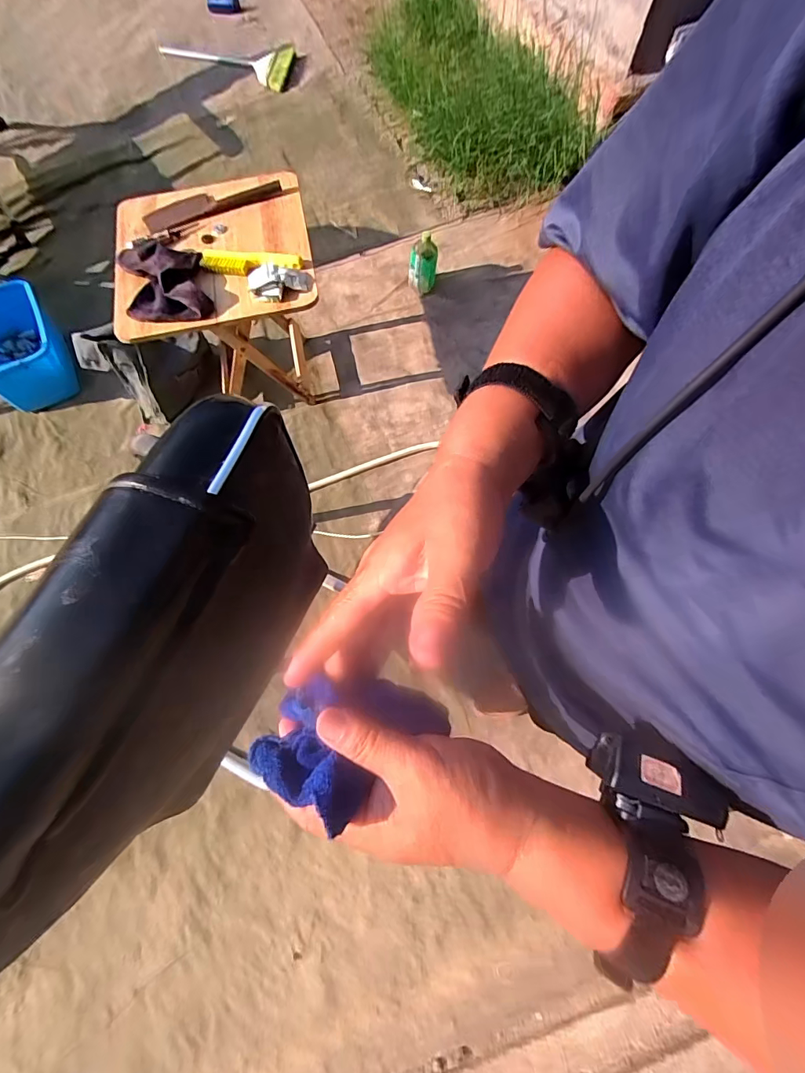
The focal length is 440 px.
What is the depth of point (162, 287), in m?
1.057
